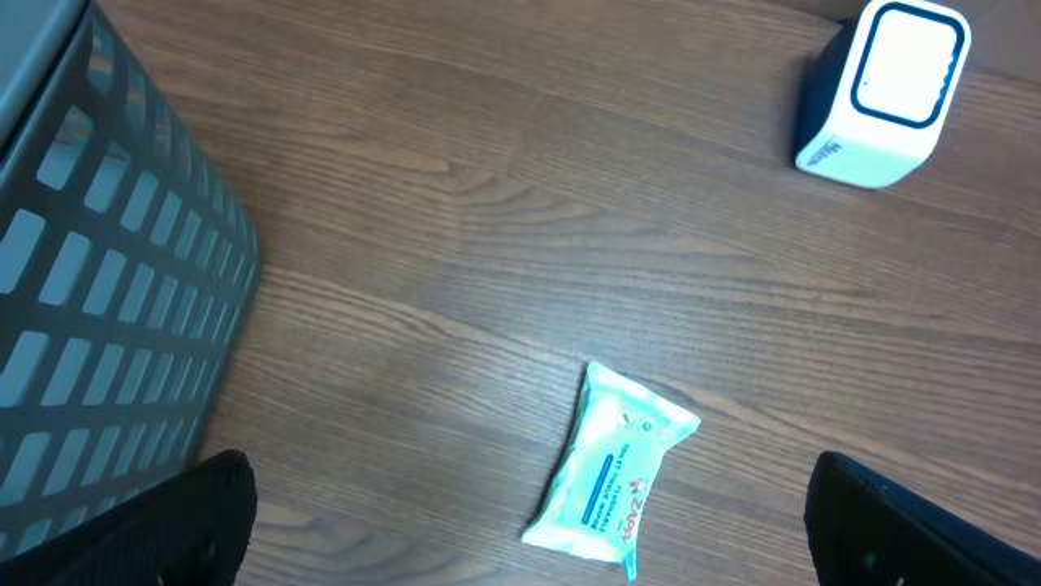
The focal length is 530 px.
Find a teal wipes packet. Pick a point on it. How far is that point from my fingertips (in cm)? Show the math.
Where the fingertips would meet: pixel (518, 482), depth ≈ 9.5 cm
Teal wipes packet: pixel (630, 424), depth ≈ 37.3 cm
Forward = object depth − fingertip depth = 37.3 − 9.5 = 27.8 cm
Right of the fingertips ≈ 7.6 cm
Down from the fingertips ≈ 5.7 cm
Total distance = √(forward² + right² + down²) = √(27.8² + 7.6² + 5.7²) = 29.4 cm
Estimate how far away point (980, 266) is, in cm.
45.5
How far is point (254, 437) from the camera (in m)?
0.374
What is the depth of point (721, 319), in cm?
42.3
